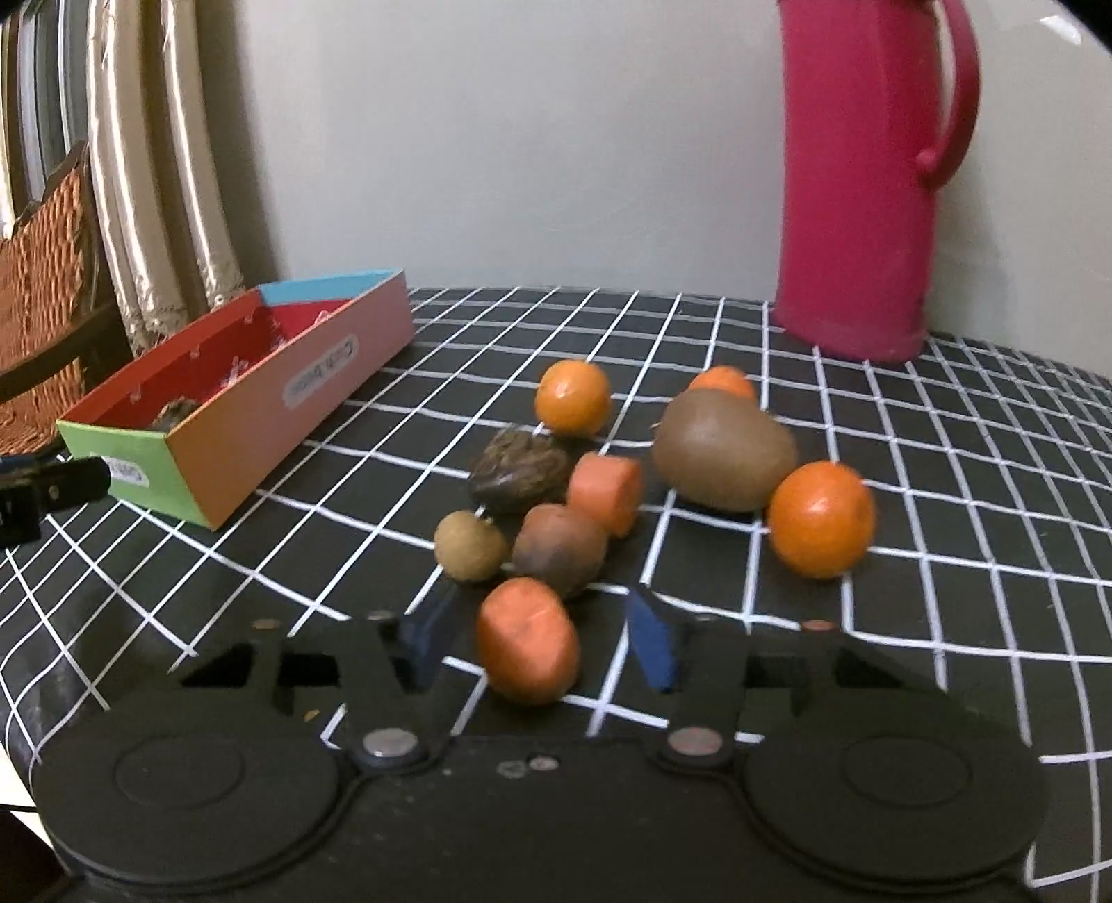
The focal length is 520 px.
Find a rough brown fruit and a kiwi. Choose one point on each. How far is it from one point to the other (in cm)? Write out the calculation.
Rough brown fruit: at (561, 547), depth ~ 17.0 cm
Kiwi: at (720, 449), depth ~ 19.0 cm
Gap in the image plane ~ 7.0 cm
Depth gap = 19.0 - 17.0 = 2.0 cm
Total distance = sqrt(gap in the image plane**2 + depth gap**2) = sqrt(7.0**2 + 2.0**2) = 7.3 cm
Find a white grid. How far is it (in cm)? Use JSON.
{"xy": [739, 318], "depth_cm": 38.7}
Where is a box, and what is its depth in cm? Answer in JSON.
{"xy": [272, 362], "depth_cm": 24.7}
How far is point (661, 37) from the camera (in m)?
0.33
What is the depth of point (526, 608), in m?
0.15
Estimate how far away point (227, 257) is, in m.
0.57
